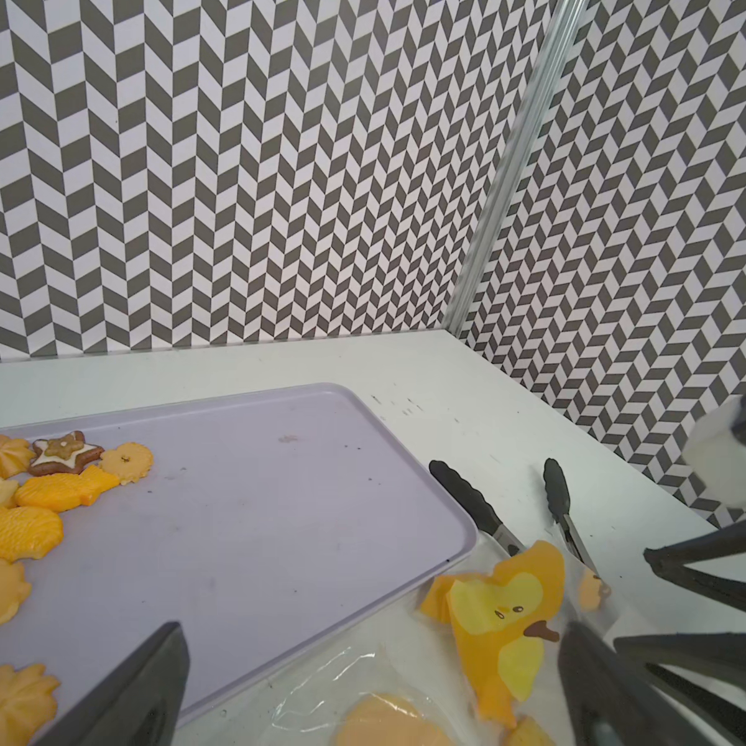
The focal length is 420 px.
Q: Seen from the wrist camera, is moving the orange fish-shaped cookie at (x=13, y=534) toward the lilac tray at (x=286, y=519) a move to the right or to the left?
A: right
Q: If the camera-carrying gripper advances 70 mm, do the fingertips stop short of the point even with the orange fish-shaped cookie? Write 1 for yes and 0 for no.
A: 1
